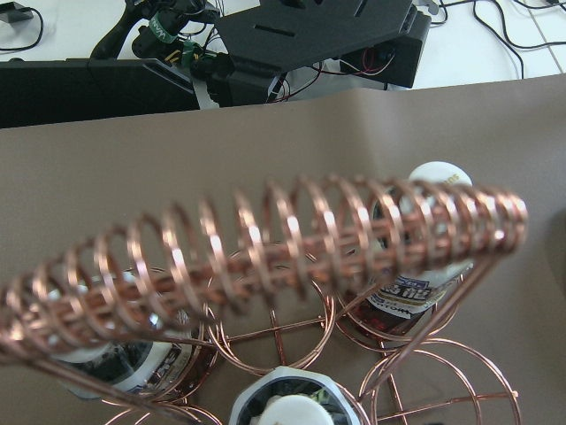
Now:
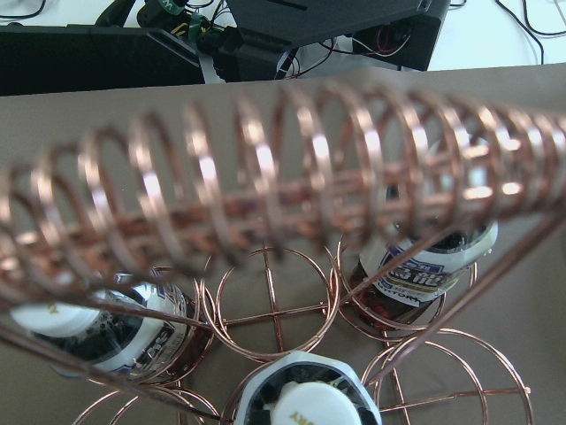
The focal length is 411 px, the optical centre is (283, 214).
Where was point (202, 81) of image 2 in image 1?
[197, 107]
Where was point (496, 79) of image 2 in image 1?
[477, 95]
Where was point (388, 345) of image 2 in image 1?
[385, 355]
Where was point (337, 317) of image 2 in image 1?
[334, 330]
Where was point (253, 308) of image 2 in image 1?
[254, 325]
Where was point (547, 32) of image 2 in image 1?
[526, 45]
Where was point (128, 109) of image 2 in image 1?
[127, 137]
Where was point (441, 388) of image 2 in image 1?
[437, 394]
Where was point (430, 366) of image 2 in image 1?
[426, 373]
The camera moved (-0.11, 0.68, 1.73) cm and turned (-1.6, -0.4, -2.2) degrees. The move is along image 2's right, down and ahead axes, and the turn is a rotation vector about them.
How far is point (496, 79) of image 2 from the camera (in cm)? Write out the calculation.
Same point in image 1: (477, 95)
Lens distortion: small
With the camera's turn undone = (477, 95) rotated by (1.6, 0.4, 2.2) degrees = (487, 90)
Parallax in y = 90 - 79 = 11 px
Pixels from centre = 90 - 214 = -124 px
Depth = (focal length * move down - pixels from centre * move ahead) / parallax = (411 * 0.68 - (-124) * 1.73) / 11 = (279.48 - (-214.52)) / 11 = 494 / 11 = 44.9 cm
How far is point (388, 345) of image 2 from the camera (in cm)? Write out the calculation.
Same point in image 1: (385, 355)
Lens distortion: small
With the camera's turn undone = (385, 355) rotated by (1.6, 0.4, 2.2) degrees = (382, 346)
Parallax in x = 382 - 388 = -6 px, too small to triangulate
Estimated depth ~ 34.5 cm
